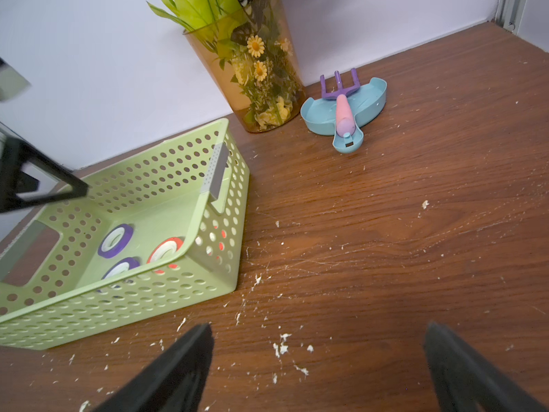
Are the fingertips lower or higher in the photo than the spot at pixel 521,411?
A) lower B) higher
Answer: B
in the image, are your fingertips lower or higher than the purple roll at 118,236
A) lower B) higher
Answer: A
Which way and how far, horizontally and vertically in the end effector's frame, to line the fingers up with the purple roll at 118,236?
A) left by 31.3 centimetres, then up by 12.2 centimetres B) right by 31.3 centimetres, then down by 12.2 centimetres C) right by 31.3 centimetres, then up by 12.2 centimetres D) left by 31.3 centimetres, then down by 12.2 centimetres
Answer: D
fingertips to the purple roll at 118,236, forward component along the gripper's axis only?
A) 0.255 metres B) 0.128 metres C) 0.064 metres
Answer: A
